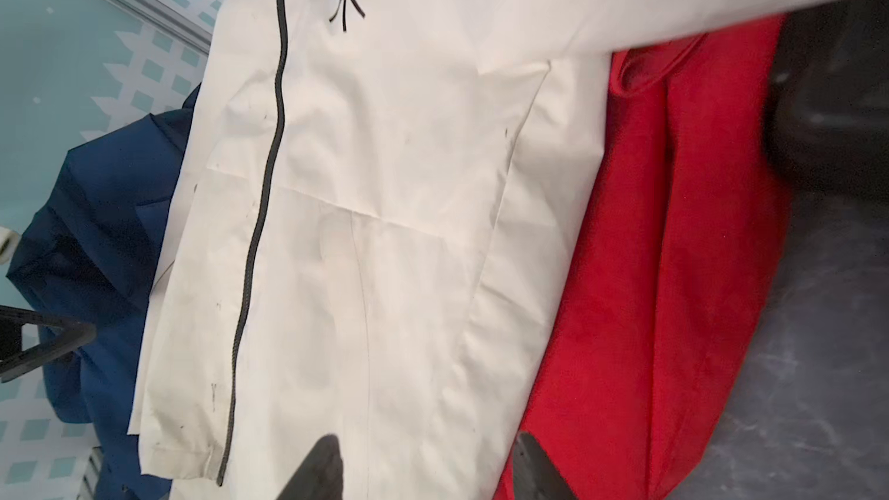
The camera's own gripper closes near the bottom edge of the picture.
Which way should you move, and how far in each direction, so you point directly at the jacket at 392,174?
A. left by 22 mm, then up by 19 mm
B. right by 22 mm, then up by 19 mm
A. left by 22 mm, then up by 19 mm

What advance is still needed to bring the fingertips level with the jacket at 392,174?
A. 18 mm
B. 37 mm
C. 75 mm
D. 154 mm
D. 154 mm

